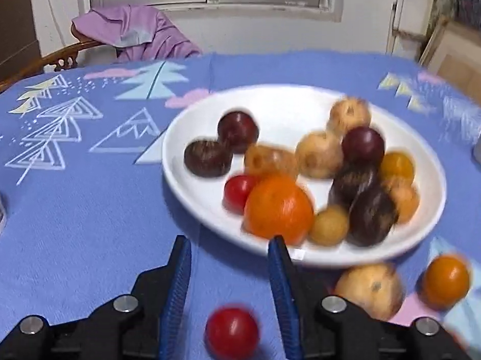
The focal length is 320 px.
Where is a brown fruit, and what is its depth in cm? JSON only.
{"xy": [330, 227], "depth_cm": 20.0}
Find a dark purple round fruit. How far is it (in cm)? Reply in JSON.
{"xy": [208, 157], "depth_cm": 26.2}
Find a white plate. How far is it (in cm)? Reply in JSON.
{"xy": [285, 111], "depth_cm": 36.0}
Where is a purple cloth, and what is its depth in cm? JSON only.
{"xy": [140, 31], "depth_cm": 95.7}
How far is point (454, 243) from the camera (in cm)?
21.8
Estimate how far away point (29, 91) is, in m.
0.450
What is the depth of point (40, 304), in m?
0.174
